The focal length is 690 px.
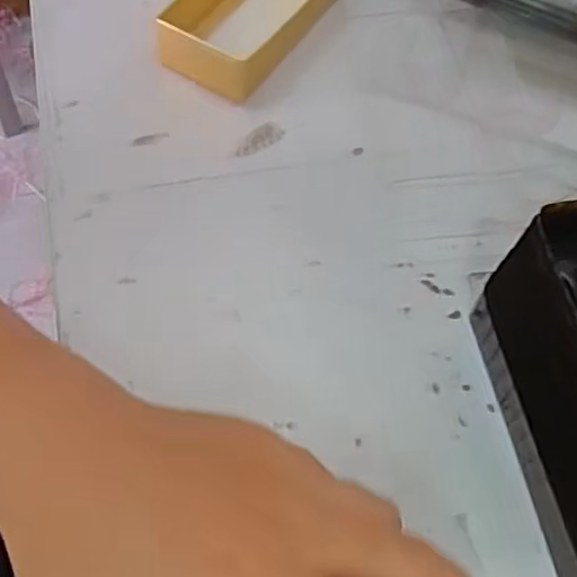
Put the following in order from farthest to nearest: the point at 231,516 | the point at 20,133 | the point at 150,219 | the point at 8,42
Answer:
the point at 8,42 > the point at 20,133 > the point at 150,219 > the point at 231,516

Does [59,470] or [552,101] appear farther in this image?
[552,101]

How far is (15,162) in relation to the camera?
117.7 cm

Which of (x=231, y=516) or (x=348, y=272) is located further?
(x=348, y=272)

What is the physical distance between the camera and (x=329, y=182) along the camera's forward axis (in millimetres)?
340

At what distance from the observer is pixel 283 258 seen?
318 mm

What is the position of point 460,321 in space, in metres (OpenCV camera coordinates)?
(0.074, 0.012, 0.311)

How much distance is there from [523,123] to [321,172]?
11.6 cm

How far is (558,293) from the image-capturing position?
0.818ft

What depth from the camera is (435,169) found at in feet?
1.133

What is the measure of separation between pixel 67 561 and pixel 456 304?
0.193 meters

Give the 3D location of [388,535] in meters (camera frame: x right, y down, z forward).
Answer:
(0.028, 0.069, 0.213)

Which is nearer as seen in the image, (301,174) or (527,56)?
(301,174)

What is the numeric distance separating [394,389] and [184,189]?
0.433ft

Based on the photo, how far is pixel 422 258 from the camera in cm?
32.5

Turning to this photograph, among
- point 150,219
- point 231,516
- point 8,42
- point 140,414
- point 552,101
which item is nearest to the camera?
point 231,516

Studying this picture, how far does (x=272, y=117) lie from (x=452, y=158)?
9.4 cm

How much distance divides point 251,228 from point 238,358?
0.205 feet

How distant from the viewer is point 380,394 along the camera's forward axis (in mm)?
293

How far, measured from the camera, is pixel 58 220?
1.018 ft

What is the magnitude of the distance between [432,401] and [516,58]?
21.9 cm

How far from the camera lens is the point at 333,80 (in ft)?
1.209

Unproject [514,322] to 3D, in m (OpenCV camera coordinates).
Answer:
(0.083, 0.011, 0.269)
